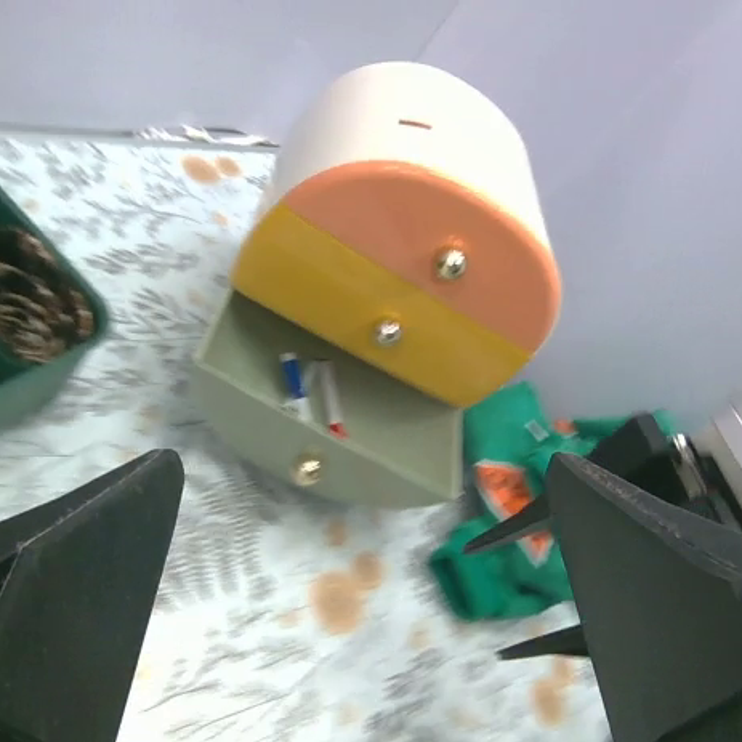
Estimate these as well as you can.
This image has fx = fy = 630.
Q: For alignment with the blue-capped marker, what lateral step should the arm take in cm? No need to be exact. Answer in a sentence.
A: Relative to the jaws, the side-to-side position of the blue-capped marker is 6 cm left.
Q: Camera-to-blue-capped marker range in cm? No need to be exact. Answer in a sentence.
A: In camera coordinates, the blue-capped marker has a depth of 51 cm.
